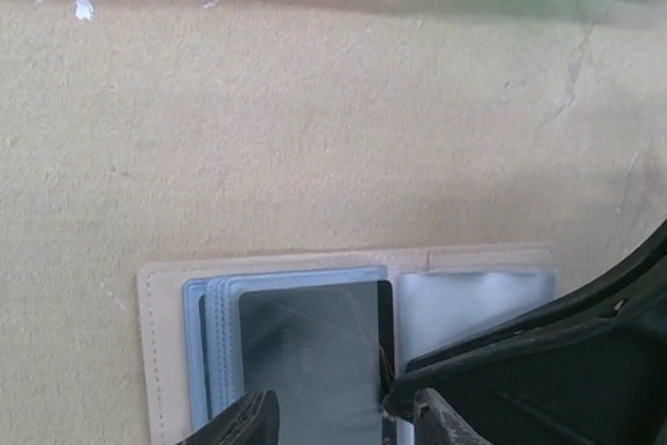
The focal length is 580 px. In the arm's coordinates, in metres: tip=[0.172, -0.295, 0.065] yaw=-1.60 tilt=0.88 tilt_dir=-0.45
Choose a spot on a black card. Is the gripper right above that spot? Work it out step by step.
Black card: pixel (316, 330)
Spot straight below the gripper: (280, 372)
Error right in the image ≈ 0.013 m
Error up in the image ≈ 0.014 m
Image right, in the arm's axes = (cos(yaw), sin(yaw)) = (cos(-1.60), sin(-1.60)) = (-0.029, -1.000)
Image up, in the arm's axes = (-sin(yaw), cos(yaw)) = (1.000, -0.029)
Move = error right × image right + error up × image up = 0.013 × (-0.029, -1.000) + 0.014 × (1.000, -0.029) = (0.014, -0.013) m
New position = tip + move = (0.172, -0.295) + (0.014, -0.013) = (0.186, -0.308) m
Distance to move = √(0.014² + (-0.013)²) = 0.019 m
Lined up (within 0.02 m)? 0.019 < 0.02, so yes
